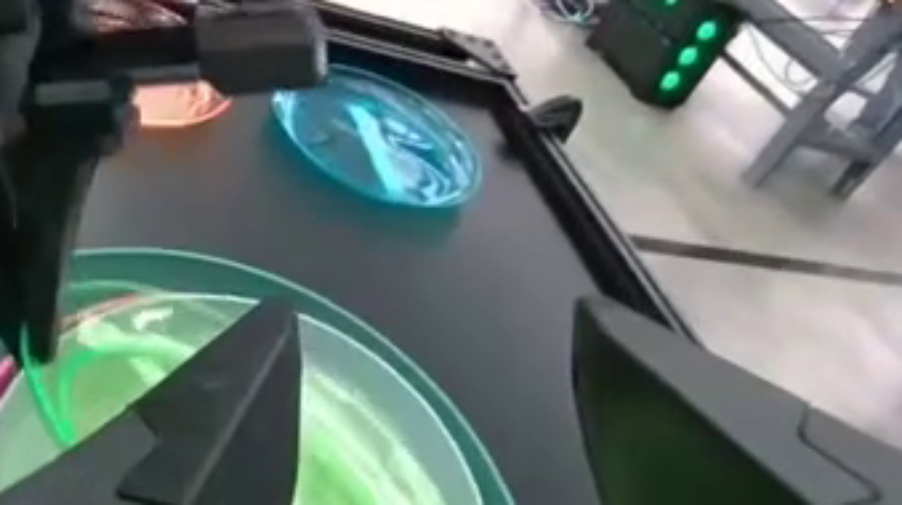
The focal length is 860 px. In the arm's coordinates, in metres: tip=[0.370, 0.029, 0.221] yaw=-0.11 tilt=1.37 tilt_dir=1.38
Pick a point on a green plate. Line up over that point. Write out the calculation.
Green plate: at (392, 477)
Spot straight below the gripper: below the image
Offset right in the image ~ 0.077 m
Offset up in the image ~ 0.133 m
Image right, in the arm's axes = (cos(yaw), sin(yaw)) = (cos(-0.11), sin(-0.11)) = (0.994, -0.110)
Image up, in the arm's axes = (-sin(yaw), cos(yaw)) = (0.110, 0.994)
Move = offset right * image right + offset up * image up = 0.077 * (0.994, -0.110) + 0.133 * (0.110, 0.994) = (0.091, 0.124) m
Goal = tip + move = (0.370, 0.029) + (0.091, 0.124) = (0.461, 0.153) m
Length of the move = sqrt(0.091**2 + 0.124**2) = 0.154 m
Lined up before the move (within 0.02 m)? 0.154 >= 0.02, so no
